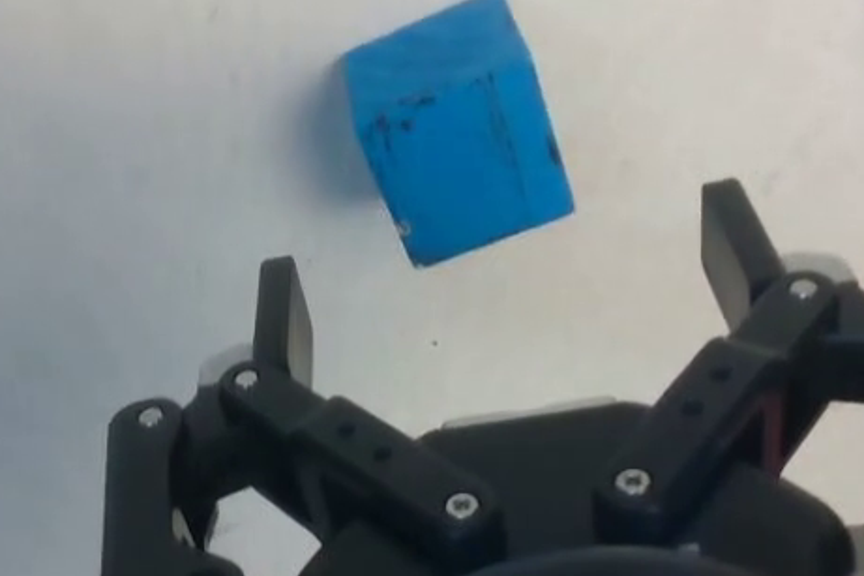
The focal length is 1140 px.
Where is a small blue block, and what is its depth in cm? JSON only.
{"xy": [448, 107], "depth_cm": 29.5}
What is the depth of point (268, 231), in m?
0.373
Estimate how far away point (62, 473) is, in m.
0.431
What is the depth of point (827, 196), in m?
0.377
